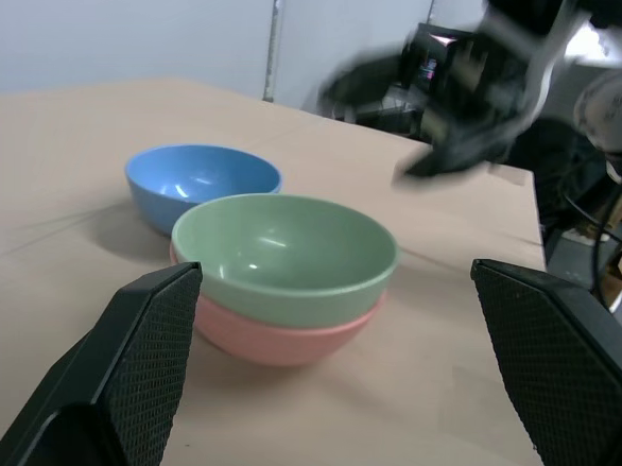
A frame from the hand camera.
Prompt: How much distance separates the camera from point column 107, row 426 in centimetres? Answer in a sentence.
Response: I'd say 5.7 centimeters.

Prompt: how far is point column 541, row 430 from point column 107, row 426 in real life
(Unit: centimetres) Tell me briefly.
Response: roughly 7.3 centimeters

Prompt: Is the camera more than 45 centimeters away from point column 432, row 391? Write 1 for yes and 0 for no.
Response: 0

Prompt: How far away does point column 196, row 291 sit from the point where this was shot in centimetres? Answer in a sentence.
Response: That's 9.8 centimeters.

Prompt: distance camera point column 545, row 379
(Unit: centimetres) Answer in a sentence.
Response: Point column 545, row 379 sits about 7.3 centimeters away.

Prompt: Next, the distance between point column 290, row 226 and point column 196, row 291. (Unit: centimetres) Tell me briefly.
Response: About 21.5 centimeters.

